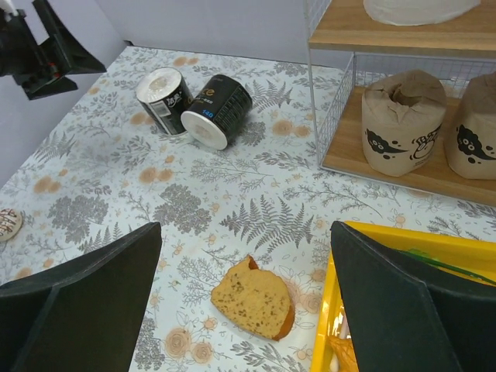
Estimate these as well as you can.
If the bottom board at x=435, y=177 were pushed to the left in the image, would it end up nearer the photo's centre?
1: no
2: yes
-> 2: yes
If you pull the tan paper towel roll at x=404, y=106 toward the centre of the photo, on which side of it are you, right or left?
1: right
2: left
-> 2: left
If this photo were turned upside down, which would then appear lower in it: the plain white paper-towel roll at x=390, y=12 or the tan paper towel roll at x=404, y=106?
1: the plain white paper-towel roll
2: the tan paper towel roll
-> 1: the plain white paper-towel roll
